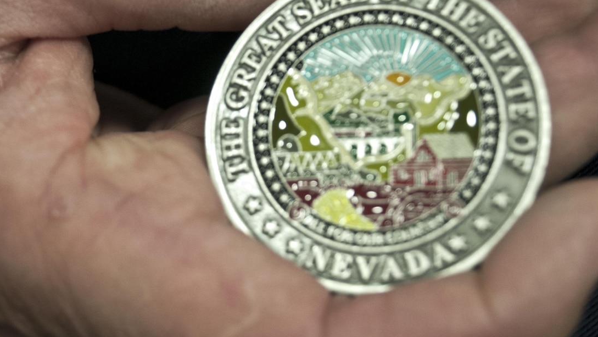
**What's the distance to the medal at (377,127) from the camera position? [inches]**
6.0 inches

